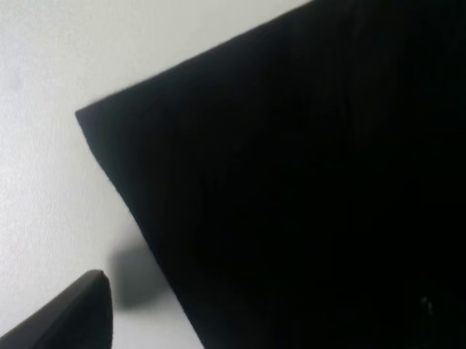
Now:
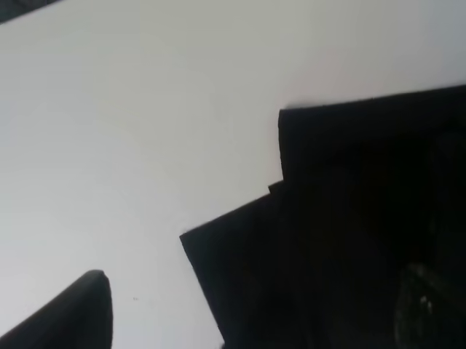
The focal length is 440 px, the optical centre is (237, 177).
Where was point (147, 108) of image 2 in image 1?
out of view
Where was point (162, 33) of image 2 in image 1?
out of view
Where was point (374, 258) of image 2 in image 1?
out of view
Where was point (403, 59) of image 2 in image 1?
out of view
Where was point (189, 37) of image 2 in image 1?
out of view
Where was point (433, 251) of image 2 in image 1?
out of view
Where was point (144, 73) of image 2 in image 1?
out of view
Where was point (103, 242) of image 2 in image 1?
out of view
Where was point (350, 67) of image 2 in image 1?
out of view
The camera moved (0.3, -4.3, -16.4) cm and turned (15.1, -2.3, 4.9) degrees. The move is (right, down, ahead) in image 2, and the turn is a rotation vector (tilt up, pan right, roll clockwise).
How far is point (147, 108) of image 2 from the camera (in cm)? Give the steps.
Match in image 1: out of view, so can't triangulate
Depth by eye ≈ 25.5 cm
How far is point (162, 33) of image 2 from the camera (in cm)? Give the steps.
Match in image 1: out of view, so can't triangulate
Depth by eye ≈ 25.0 cm
